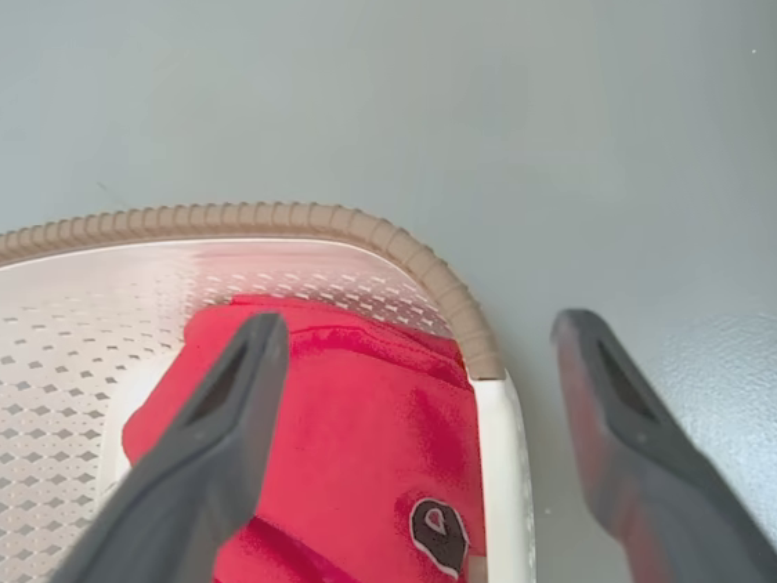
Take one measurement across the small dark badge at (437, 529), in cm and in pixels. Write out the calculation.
Actual span ≈ 2.4 cm
Opposite edges: (414, 508), (465, 556)
Span in pixels = sqrt((465 - 414)^2 + (556 - 508)^2) = 70 px
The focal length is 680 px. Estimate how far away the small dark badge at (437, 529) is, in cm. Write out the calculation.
Depth = focal length * actual span / span in pixels = 680 * 2.4 / 70 = 23.3 cm
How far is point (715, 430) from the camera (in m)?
0.274
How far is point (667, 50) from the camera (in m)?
0.315
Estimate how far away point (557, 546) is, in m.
0.286
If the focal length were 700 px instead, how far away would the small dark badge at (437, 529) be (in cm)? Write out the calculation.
Depth = focal length * actual span / span in pixels = 700 * 2.4 / 70 = 24.0 cm
